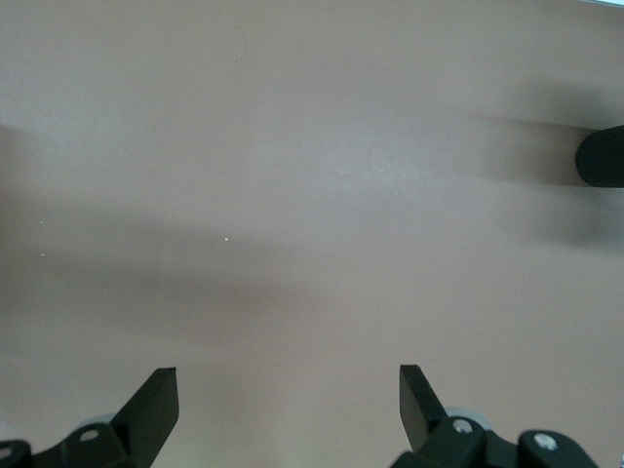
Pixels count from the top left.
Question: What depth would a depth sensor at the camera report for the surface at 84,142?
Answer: 24.4 inches

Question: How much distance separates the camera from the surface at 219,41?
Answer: 23.8 inches

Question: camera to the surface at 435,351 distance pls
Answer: 26.1 inches

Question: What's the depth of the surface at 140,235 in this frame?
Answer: 25.1 inches

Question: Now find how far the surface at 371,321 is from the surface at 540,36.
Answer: 21.5 inches

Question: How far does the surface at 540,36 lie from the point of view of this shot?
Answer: 24.0 inches

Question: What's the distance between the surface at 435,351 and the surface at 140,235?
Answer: 21.6 inches

